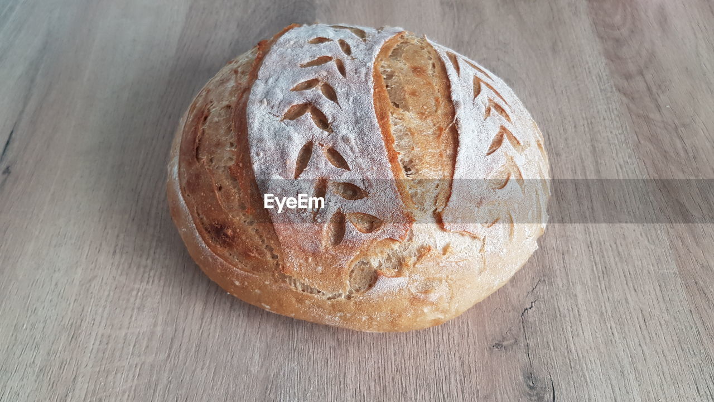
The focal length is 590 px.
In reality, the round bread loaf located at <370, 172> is 230 mm wide.
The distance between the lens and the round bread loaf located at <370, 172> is 342 mm.
